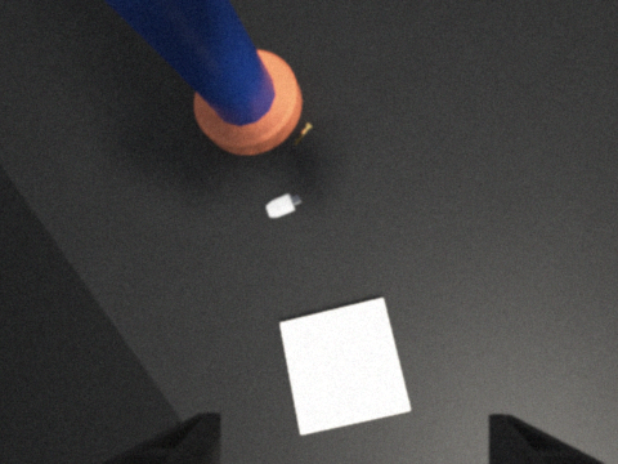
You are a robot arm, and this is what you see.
1. Estimate the camera's range to the plug at pixel x=282, y=205. Report lengths in inches. Return JSON.
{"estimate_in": 14.6}
2. Estimate the camera's range to the tile at pixel x=344, y=366. Report lengths in inches. Return JSON.
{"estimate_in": 13.1}
3. Estimate the camera's range to point x=142, y=431. Report lengths in inches. Return JSON.
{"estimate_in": 46.8}
4. Estimate the camera's range to point x=487, y=165. Report lengths in inches. Return JSON.
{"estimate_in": 13.6}
5. Estimate the camera's range to point x=421, y=268. Report lengths in inches. Return JSON.
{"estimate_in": 13.4}
6. Estimate the camera's range to point x=84, y=352. Report lengths in inches. Return JSON.
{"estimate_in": 50.1}
